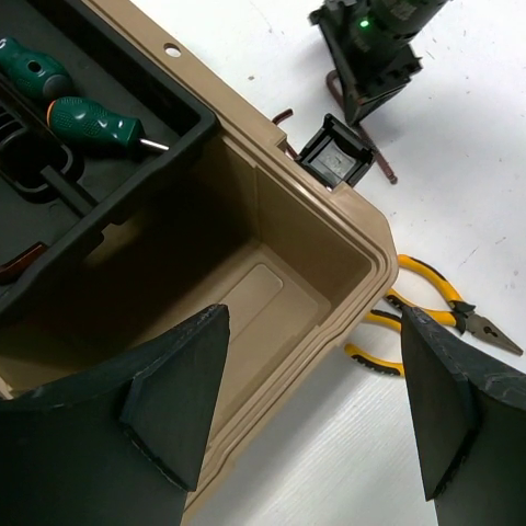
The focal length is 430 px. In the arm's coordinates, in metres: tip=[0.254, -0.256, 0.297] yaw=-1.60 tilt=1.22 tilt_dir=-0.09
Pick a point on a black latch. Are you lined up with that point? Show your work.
Black latch: pixel (334, 159)
Where the gripper would land, going straight down: (291, 356)
Gap right in the picture ≈ 0.031 m
Gap up in the picture ≈ 0.158 m
Picture right, in the arm's axes = (cos(yaw), sin(yaw)) = (cos(-1.60), sin(-1.60)) = (-0.029, -1.000)
Picture up, in the arm's axes = (-sin(yaw), cos(yaw)) = (1.000, -0.029)
Move = gap right × picture right + gap up × picture up = 0.031 × (-0.029, -1.000) + 0.158 × (1.000, -0.029) = (0.157, -0.036) m
New position = tip + move = (0.254, -0.256) + (0.157, -0.036) = (0.411, -0.292) m
Distance to move = √(0.157² + (-0.036)²) = 0.161 m
Lined up (within 0.02 m)? 0.161 ≥ 0.02, so no
